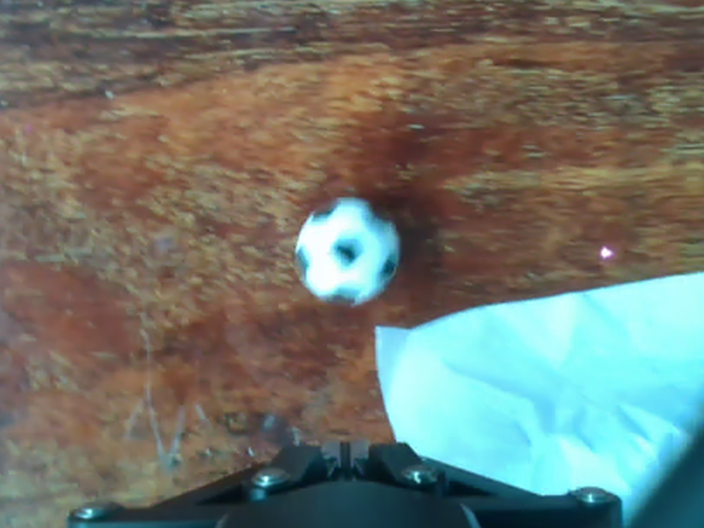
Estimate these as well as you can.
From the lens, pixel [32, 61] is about 27.8 cm away.
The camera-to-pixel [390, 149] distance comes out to 28.8 cm.
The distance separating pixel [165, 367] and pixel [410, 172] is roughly 11.6 cm.
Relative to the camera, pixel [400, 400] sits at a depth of 28.7 cm.
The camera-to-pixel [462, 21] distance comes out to 28.6 cm.
